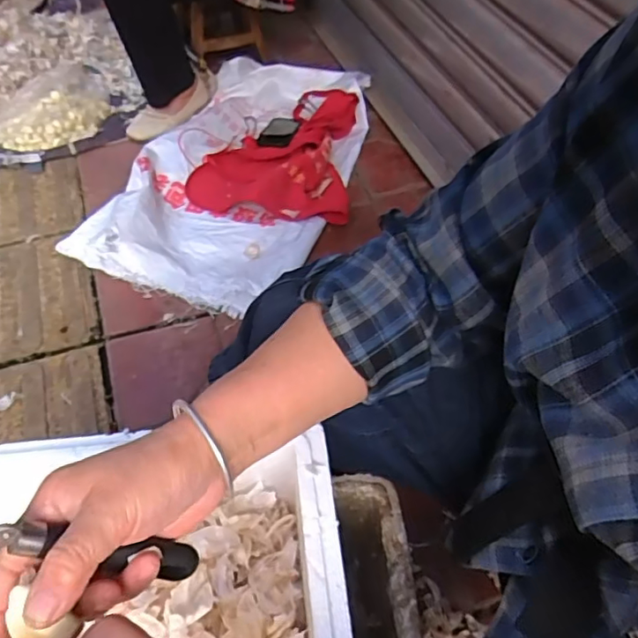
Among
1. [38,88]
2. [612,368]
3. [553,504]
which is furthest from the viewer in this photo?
[38,88]

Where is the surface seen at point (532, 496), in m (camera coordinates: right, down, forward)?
(0.129, 0.107, 0.336)

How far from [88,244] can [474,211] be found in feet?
3.022

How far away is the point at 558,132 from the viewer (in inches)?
10.69

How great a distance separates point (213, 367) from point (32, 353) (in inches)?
20.17

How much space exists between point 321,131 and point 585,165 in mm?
1122

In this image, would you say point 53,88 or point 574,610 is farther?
point 53,88

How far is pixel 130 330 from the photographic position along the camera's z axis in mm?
1000

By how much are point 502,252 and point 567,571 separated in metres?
0.182

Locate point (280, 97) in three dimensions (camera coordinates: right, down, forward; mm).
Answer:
(-100, -580, 1459)

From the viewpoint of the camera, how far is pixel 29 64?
1.431 metres

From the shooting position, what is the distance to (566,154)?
25.2 centimetres

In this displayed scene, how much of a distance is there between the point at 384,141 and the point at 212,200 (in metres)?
0.451

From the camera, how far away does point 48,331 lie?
990mm

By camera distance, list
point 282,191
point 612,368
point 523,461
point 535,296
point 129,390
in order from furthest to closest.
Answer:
1. point 282,191
2. point 129,390
3. point 523,461
4. point 535,296
5. point 612,368

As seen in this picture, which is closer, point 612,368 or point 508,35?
point 612,368

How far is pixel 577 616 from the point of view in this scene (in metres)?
0.305

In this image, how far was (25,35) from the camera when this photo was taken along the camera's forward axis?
148.2 centimetres

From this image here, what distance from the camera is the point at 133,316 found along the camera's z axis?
1.020 m

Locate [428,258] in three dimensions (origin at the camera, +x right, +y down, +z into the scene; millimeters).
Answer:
(70, -38, 354)

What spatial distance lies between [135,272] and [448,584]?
0.742 meters

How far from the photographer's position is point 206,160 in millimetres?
1256

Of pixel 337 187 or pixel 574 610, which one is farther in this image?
pixel 337 187
